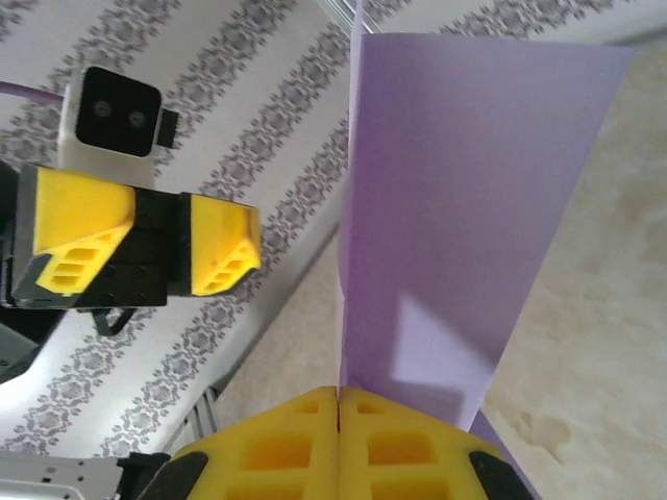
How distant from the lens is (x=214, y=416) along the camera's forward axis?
704 millimetres

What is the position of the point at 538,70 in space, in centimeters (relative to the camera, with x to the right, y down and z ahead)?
(3.6, -3.2, 7.1)

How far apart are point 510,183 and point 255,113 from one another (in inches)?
28.73

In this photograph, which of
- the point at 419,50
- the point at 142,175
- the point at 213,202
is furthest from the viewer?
the point at 142,175

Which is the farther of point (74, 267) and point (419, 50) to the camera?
point (74, 267)

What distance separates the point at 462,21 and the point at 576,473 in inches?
25.08

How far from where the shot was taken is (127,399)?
734 mm

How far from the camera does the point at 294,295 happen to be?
0.754m

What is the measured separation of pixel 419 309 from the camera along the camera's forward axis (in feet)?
0.313

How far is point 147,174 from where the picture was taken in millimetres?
244

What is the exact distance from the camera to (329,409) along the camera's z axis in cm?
7.8

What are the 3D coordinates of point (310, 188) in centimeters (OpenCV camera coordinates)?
(-4.7, -13.2, 81.3)

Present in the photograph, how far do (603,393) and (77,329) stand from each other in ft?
2.416

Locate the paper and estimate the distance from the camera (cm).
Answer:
(469, 199), 8.3 cm

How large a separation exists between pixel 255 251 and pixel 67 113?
0.128 meters

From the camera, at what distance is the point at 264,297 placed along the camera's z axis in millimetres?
811

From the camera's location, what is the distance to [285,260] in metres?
0.816

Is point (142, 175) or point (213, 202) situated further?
point (142, 175)
